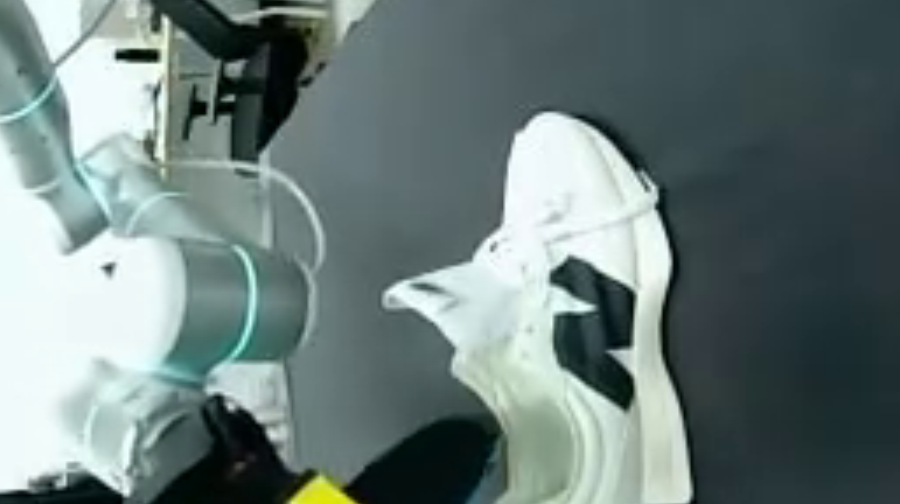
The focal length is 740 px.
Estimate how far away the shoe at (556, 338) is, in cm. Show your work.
Physical span ~ 14.8 cm
Endpoints: (466, 385), (672, 280)
Span in pixels = sqrt((672 - 466)**2 + (385 - 280)**2) = 231 px
Distance from the camera = focal length * physical span / span in pixels = 740 * 14.8 / 231 = 47.4 cm
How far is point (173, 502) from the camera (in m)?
0.392
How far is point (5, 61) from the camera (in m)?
0.553
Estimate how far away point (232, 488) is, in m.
0.412
